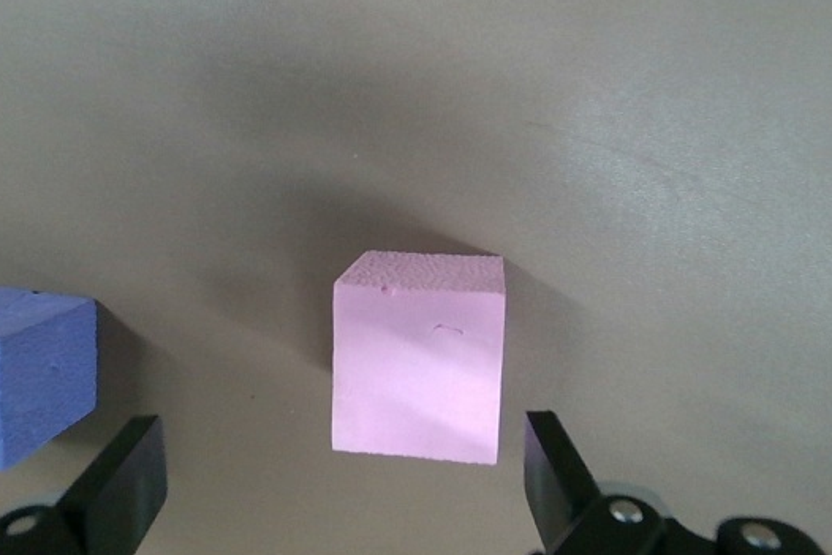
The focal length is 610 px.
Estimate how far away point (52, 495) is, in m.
0.316
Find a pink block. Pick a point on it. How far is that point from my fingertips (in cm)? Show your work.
Where the fingertips would meet: at (346, 421), depth ≈ 16.4 cm
Pink block: at (419, 318), depth ≈ 21.4 cm
Ahead = object depth - fingertip depth = 21.4 - 16.4 = 5.0 cm
Right of the fingertips ≈ 2.2 cm
Down from the fingertips ≈ -1.8 cm
Straight-line distance = √(ahead² + right² + down²) = √(5.0² + 2.2² + (-1.8)²) = 5.8 cm
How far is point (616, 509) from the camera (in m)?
0.104
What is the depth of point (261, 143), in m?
0.275
